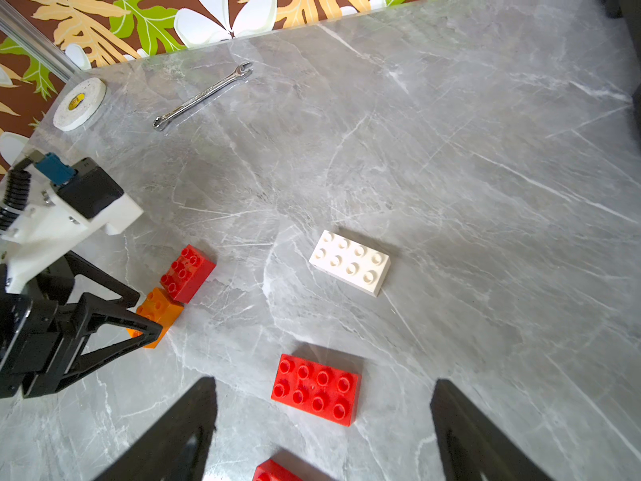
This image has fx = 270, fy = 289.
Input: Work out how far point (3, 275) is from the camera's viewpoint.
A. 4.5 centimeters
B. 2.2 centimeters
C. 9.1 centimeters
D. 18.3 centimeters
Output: D
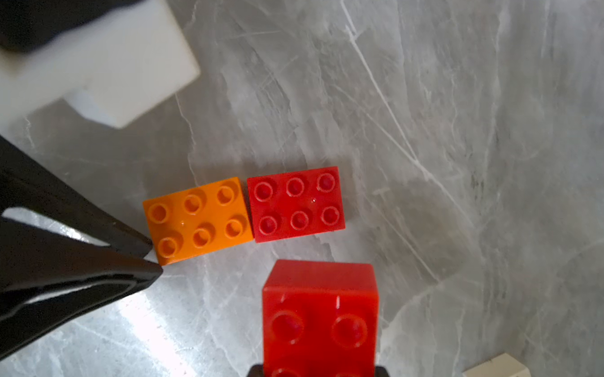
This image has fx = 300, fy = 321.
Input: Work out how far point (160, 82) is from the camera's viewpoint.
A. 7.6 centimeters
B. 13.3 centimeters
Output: A
